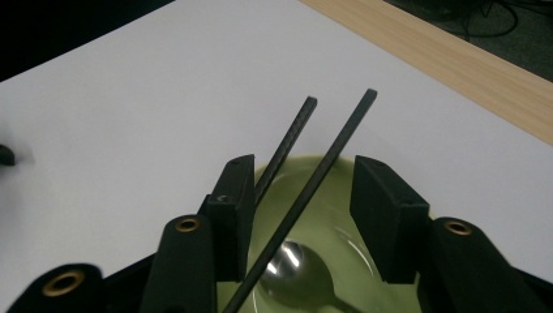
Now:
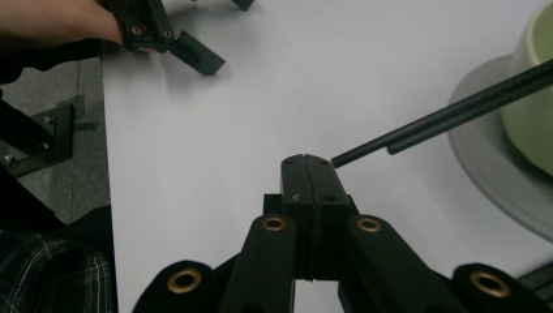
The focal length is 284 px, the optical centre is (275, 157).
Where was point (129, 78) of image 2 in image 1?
out of view
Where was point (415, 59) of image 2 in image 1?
[184, 202]
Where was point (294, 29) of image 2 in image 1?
[65, 183]
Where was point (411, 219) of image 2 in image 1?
out of view
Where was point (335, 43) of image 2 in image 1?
[106, 196]
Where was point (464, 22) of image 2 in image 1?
[236, 142]
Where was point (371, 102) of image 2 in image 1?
hidden
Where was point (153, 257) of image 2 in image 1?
out of view
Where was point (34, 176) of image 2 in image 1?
out of view
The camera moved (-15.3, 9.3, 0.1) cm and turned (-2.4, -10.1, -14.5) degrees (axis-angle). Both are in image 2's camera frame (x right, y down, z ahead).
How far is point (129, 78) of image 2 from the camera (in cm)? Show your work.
In image 1: out of view, so can't triangulate
Depth ≈ 25.9 cm
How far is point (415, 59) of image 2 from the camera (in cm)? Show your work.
In image 1: (184, 202)
Lens distortion: small
With the camera's turn undone = (184, 202) rotated by (2.4, 10.1, 14.5) degrees = (230, 171)
Disparity in x = 230 - 415 = -185 px
Pixels from centre = 230 - 275 = -45 px
Depth = (focal length · move right - pixels from centre · move ahead) / disparity = (284 · (-15.3) - (-45) · 0.1) / (-185) = (-4345.2 - (-4.5)) / (-185) = -4340.7 / (-185) = 23.5 cm
